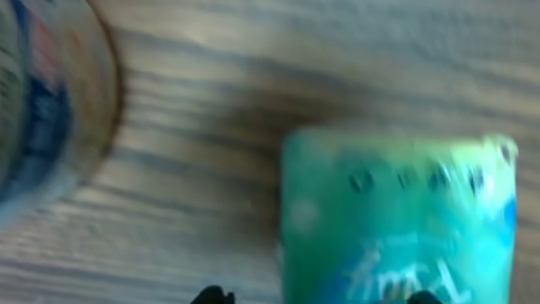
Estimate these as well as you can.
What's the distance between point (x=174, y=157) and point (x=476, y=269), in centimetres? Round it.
8
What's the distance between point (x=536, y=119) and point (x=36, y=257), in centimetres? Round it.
14
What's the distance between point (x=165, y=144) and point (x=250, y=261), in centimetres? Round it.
4
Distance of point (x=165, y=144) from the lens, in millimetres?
125
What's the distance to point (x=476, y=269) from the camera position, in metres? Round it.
0.09
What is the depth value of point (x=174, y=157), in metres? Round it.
0.13
